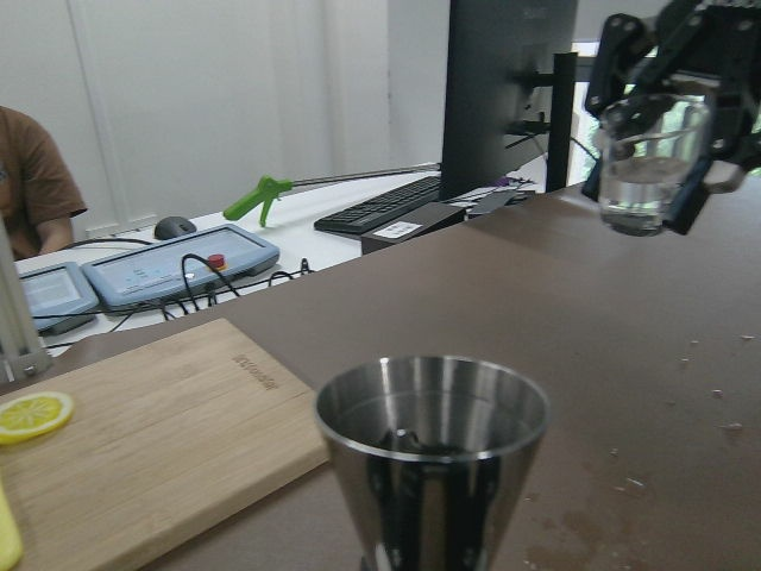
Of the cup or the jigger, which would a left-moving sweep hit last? the jigger
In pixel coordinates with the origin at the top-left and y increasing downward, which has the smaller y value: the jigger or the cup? the cup
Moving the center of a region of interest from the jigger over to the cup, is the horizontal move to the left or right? right
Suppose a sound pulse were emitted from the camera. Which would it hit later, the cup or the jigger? the cup
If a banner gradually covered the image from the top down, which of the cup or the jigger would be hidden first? the cup
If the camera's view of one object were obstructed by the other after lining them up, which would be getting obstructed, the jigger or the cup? the cup
